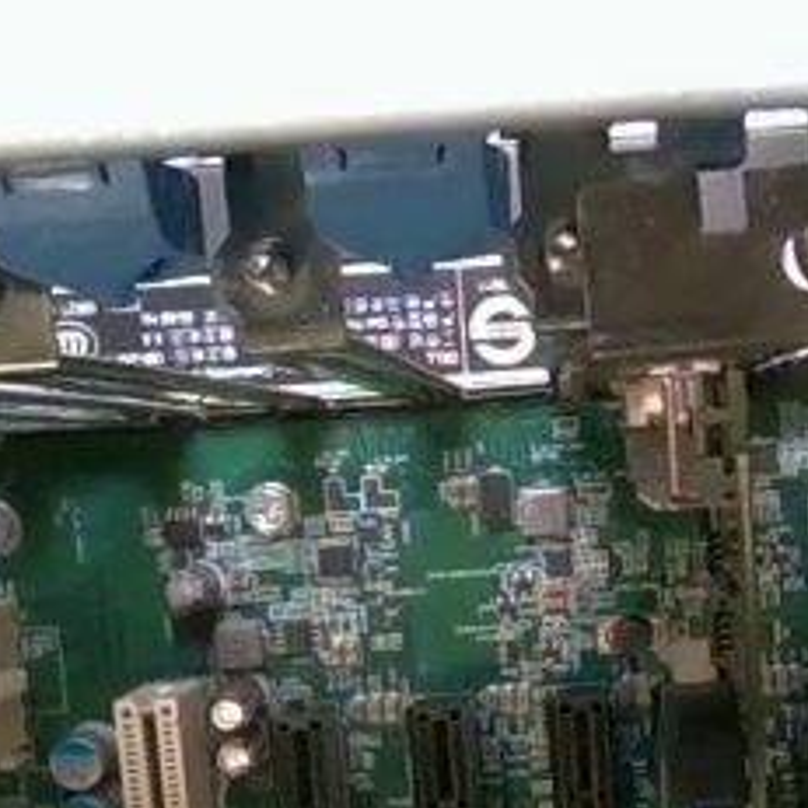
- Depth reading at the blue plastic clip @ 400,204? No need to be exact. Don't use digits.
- Three inches
